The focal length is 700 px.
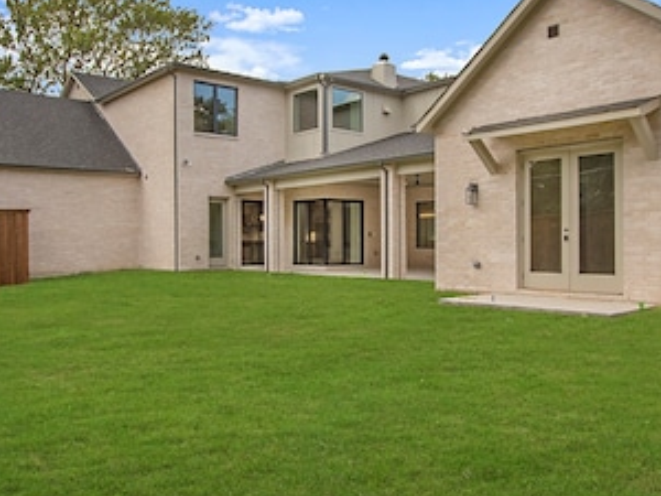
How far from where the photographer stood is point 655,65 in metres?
10.1

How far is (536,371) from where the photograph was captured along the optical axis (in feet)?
20.0

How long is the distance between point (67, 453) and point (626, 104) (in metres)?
8.97

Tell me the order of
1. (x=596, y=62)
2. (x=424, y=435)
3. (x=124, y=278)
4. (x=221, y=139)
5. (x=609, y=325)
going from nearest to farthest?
(x=424, y=435)
(x=609, y=325)
(x=596, y=62)
(x=124, y=278)
(x=221, y=139)

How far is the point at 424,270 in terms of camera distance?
19395 mm

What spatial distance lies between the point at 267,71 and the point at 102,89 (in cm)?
1335

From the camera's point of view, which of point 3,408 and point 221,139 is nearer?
point 3,408

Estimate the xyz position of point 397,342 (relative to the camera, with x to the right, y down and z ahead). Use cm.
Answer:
(74, 103, 768)

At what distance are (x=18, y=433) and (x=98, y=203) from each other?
17.0 meters

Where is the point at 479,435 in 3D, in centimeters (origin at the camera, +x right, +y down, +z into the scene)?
(91, 114, 429)

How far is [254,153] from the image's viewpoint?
21.7m

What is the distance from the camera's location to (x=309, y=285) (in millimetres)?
14537

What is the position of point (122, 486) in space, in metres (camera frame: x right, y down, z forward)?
(-1.03, 1.18, 3.55)

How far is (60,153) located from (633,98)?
15783 millimetres

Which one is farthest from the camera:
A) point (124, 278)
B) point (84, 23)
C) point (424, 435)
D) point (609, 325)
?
point (84, 23)

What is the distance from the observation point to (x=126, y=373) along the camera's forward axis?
6.27 meters

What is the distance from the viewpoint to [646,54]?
10170 mm

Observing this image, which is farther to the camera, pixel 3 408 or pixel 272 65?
pixel 272 65

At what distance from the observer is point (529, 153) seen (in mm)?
11778

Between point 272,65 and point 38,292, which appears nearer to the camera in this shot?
point 38,292

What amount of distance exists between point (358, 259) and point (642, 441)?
16.6m

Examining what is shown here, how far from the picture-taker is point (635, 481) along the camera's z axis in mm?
3492

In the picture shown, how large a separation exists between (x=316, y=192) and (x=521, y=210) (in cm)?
908
